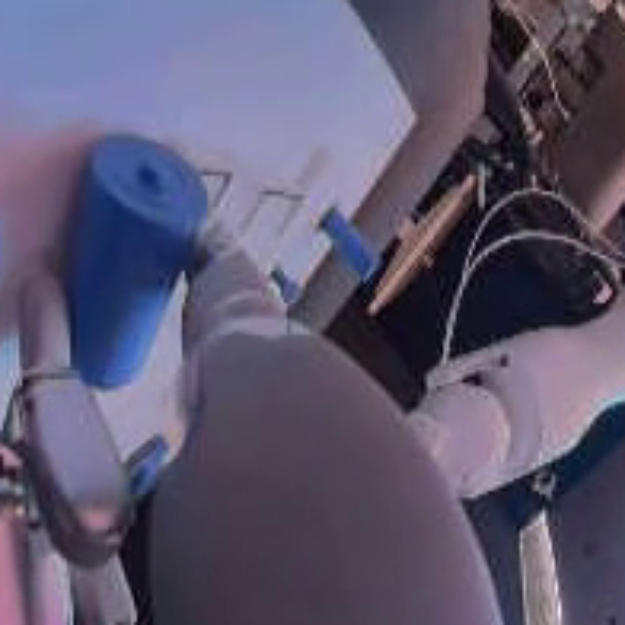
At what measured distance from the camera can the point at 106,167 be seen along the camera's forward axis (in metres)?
0.097

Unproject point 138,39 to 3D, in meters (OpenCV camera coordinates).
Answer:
(-0.038, -0.056, 0.094)

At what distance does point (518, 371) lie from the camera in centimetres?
43.9

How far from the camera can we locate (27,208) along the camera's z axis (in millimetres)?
92

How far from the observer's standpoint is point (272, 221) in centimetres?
18.9

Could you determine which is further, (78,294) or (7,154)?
(78,294)

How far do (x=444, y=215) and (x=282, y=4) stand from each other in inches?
70.97

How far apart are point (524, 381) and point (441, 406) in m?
0.101

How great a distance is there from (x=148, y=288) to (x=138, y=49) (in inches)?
2.02

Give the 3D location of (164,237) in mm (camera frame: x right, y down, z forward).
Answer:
(-36, -16, 103)

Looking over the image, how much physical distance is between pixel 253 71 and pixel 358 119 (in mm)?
124

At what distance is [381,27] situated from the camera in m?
0.206

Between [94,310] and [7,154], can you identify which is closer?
[7,154]

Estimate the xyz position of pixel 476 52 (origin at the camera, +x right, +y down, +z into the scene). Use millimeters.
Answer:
(179, -209, 422)

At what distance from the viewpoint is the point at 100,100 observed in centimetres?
9.5

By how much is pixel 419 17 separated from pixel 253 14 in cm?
15.3

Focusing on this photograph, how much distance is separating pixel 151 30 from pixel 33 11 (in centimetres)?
3.4

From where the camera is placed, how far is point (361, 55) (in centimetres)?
20.7

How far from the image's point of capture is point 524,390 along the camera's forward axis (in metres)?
0.427

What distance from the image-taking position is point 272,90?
0.161 metres
